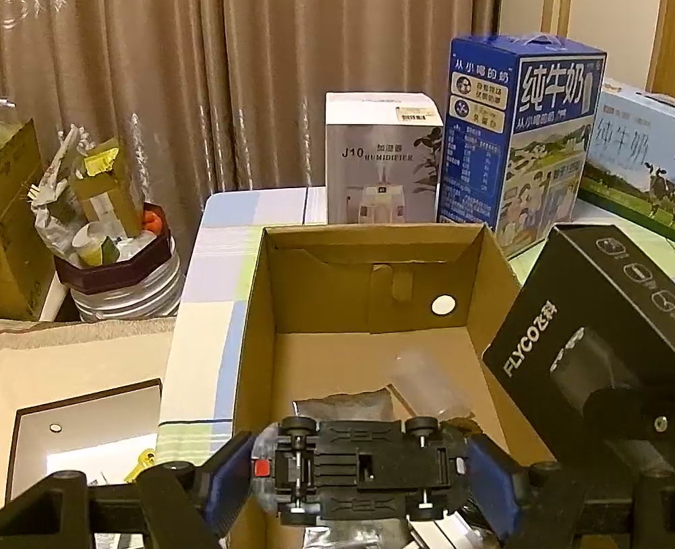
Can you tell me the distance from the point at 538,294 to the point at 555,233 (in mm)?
26

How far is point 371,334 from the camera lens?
0.525m

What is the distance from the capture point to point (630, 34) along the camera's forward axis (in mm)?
762

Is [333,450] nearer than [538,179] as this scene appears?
Yes

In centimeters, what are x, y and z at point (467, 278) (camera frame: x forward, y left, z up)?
(49.3, -13.0, -0.3)

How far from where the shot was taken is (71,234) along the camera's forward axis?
1.037 metres

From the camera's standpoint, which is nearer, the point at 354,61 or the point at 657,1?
the point at 657,1

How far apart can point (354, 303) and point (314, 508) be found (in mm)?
381

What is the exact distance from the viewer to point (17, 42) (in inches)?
51.33

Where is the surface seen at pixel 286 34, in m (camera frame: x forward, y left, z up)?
(1.442, 0.166, 0.752)

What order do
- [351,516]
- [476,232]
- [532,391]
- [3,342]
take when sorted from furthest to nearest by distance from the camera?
1. [3,342]
2. [476,232]
3. [532,391]
4. [351,516]

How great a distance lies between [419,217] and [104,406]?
1.723 ft

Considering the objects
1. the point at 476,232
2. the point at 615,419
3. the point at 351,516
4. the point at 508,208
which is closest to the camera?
the point at 351,516

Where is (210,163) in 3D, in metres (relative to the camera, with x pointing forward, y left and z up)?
(1.656, 0.436, 0.383)

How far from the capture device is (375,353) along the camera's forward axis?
50.5 cm

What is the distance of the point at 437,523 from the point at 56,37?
1701 mm

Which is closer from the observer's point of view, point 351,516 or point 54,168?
point 351,516

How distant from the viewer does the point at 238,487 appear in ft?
0.391

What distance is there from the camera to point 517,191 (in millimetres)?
576

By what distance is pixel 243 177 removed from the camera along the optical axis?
5.494ft

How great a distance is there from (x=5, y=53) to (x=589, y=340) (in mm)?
1857

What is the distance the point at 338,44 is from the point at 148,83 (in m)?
0.621

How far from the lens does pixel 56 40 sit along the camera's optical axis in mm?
1315
